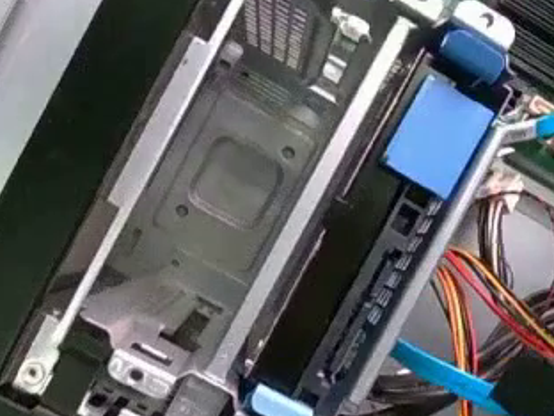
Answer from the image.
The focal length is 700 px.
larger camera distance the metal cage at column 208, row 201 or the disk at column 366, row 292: the metal cage
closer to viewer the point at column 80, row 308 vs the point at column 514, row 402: the point at column 514, row 402
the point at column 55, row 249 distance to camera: 168 millimetres
